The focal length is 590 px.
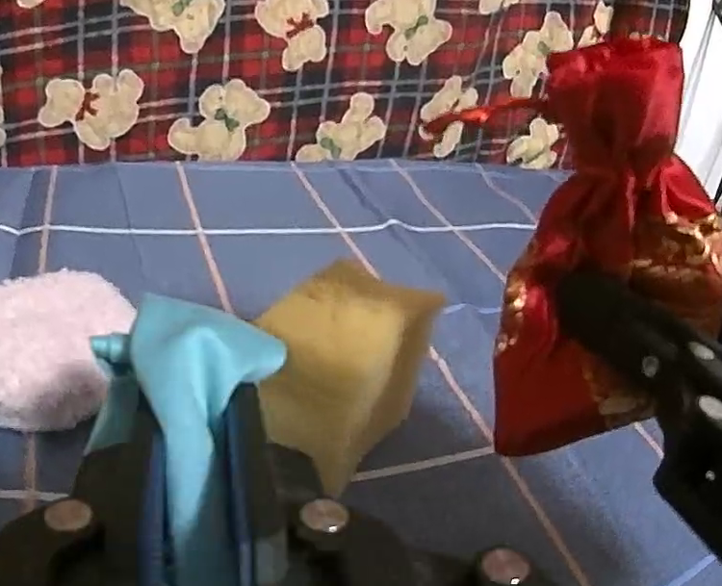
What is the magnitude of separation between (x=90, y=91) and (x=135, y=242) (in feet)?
0.455

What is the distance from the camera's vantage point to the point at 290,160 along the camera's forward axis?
46.2 cm

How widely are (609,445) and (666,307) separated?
5.58 inches

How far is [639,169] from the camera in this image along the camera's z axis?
0.418ft

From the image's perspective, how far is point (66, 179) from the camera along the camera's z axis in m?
0.348

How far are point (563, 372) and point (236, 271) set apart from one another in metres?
0.201

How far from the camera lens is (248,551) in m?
0.073

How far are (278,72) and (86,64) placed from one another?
5.60 inches

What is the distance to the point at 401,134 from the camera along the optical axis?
0.489 meters

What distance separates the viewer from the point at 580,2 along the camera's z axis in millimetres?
482

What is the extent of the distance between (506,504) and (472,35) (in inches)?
14.94

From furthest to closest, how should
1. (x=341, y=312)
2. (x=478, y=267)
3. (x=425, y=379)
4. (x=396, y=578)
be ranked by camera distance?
(x=478, y=267) → (x=425, y=379) → (x=341, y=312) → (x=396, y=578)

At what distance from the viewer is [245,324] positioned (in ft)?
0.409

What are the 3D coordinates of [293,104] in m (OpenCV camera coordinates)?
(-0.048, -0.145, 0.435)

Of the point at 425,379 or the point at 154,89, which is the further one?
the point at 154,89

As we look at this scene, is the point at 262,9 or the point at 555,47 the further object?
the point at 555,47

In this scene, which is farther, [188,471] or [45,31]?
[45,31]

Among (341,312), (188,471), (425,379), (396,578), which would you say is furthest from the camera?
(425,379)

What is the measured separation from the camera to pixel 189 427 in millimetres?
98

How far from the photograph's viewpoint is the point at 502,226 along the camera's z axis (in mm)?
432

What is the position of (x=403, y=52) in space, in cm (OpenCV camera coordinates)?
(4.2, -18.9, 44.4)

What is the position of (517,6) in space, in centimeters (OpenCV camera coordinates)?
(14.9, -23.9, 45.8)

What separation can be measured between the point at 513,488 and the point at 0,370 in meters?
0.195
